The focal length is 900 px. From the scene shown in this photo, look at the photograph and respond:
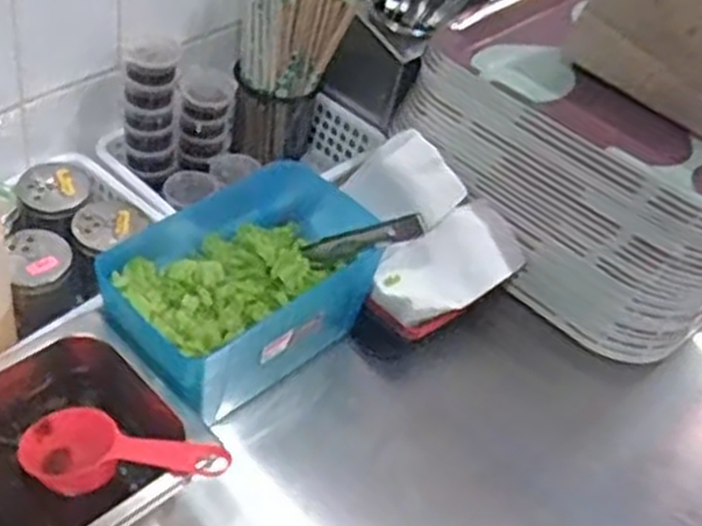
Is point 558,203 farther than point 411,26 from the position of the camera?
No

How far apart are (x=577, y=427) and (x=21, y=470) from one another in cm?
44.1

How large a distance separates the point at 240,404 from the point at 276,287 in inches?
3.70

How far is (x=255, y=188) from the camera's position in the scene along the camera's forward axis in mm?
753

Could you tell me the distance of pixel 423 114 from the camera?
0.81 m

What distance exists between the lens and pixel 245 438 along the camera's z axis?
26.50 inches

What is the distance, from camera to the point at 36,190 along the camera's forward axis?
2.367 feet

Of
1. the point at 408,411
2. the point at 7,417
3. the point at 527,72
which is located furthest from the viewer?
the point at 527,72

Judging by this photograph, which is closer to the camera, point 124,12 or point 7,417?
point 7,417

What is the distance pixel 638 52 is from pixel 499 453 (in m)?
0.34

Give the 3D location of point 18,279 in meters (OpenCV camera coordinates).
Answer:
(-0.260, 0.013, 0.672)

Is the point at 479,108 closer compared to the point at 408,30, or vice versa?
the point at 479,108

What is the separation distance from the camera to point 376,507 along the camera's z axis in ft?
2.19

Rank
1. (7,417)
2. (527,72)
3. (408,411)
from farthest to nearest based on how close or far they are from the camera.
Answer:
(527,72) → (408,411) → (7,417)

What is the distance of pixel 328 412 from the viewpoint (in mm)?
713

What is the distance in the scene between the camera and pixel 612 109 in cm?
78.0

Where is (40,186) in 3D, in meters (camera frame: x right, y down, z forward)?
(-0.262, -0.065, 0.726)

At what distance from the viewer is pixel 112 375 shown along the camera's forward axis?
2.101 feet

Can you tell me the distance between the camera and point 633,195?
2.332ft

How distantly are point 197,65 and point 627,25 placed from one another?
358mm

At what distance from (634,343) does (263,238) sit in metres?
0.32

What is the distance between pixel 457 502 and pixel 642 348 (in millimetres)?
214

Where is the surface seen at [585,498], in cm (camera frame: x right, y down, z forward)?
(17.1, 17.6, 71.6)
